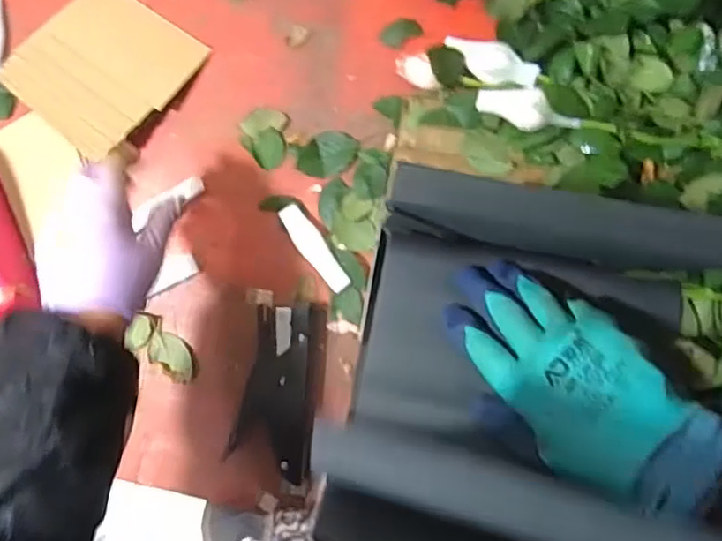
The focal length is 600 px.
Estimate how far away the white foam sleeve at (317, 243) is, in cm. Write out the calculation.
Edges: (283, 207), (345, 289)
Actual size across the line of sight ≈ 9.2 cm
Size in pixels = √((345 - 283)² + (289 - 207)²) = 103 px
Distance = focal length · actual size / size in pixels = 600 · 9.2 / 103 = 53.6 cm
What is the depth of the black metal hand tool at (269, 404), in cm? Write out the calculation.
Edges: (306, 301), (287, 483)
Actual size across the line of sight ≈ 16.0 cm
Size in pixels = √((306 - 287)² + (483 - 301)²) = 183 px
Distance = focal length · actual size / size in pixels = 600 · 16.0 / 183 = 52.5 cm
